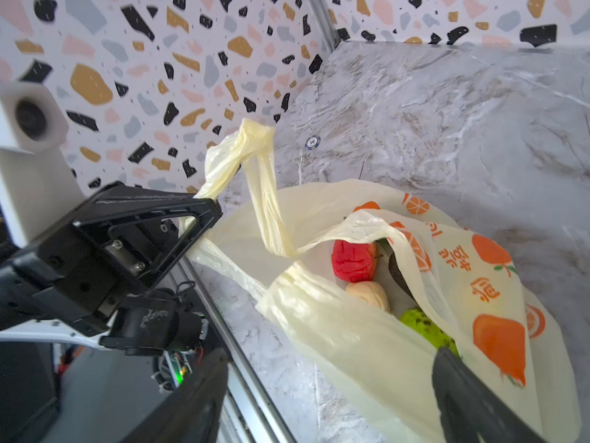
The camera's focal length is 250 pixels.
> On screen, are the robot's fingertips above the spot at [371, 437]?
yes
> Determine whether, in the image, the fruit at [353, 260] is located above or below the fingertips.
above
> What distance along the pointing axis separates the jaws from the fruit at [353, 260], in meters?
0.221 meters
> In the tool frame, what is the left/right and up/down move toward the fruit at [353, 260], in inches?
1.4 inches right; 4.6 inches down
